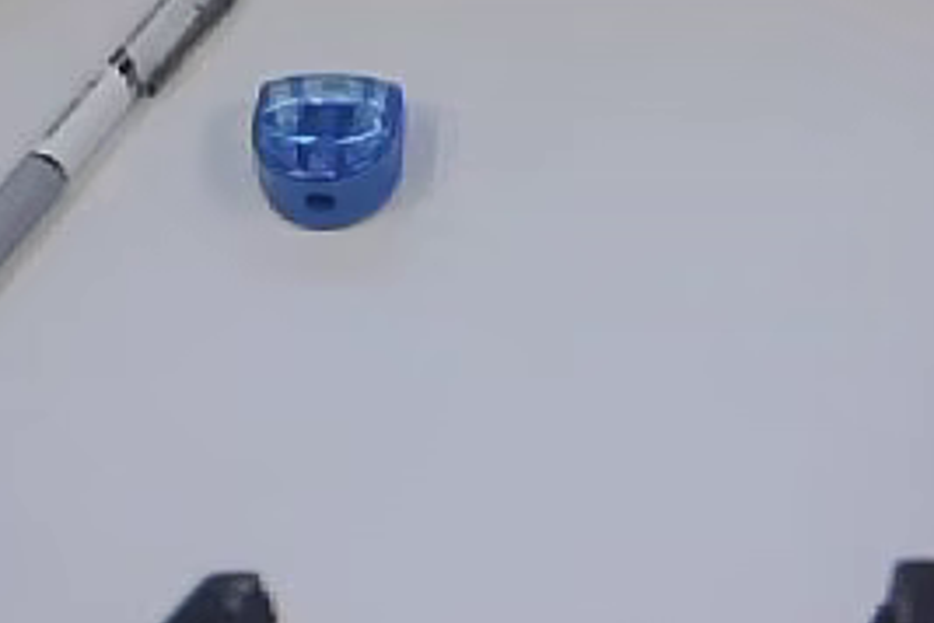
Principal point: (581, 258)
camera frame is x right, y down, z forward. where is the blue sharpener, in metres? (-0.062, -0.031, 0.427)
